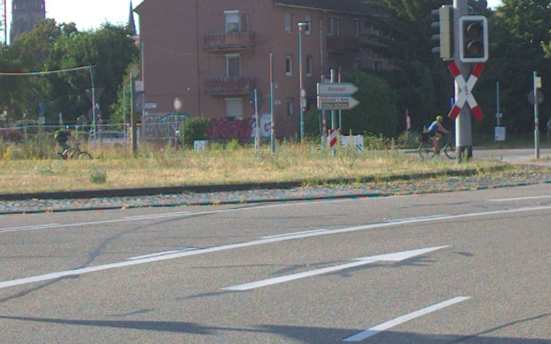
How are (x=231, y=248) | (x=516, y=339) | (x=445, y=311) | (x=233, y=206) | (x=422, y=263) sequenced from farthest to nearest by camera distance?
(x=233, y=206), (x=231, y=248), (x=422, y=263), (x=445, y=311), (x=516, y=339)

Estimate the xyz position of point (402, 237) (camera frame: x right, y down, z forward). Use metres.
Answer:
(1.40, 0.71, 23.71)

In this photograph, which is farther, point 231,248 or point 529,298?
point 231,248

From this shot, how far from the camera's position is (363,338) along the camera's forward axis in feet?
46.3

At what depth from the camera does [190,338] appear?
46.5ft

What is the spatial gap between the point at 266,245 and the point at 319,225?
10.4 ft

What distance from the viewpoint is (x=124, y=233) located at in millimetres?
24622

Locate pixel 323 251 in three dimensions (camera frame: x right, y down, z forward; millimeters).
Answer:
(481, 791, 21548)

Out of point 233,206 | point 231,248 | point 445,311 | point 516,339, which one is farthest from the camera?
point 233,206

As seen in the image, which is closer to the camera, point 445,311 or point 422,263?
point 445,311

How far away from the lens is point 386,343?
13.9 meters

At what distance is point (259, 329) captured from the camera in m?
14.8

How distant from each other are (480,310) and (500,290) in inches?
56.0

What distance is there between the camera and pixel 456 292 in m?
17.3

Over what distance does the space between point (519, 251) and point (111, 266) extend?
404cm

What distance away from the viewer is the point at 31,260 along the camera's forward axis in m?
20.9

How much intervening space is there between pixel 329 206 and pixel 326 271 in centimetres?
1050

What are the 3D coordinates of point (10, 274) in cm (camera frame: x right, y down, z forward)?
(-239, 92, 1956)

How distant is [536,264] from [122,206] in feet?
34.7

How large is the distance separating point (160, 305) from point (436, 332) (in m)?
2.77

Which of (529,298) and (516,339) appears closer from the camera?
(516,339)

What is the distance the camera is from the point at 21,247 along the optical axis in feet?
73.9

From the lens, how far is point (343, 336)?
14.3 metres
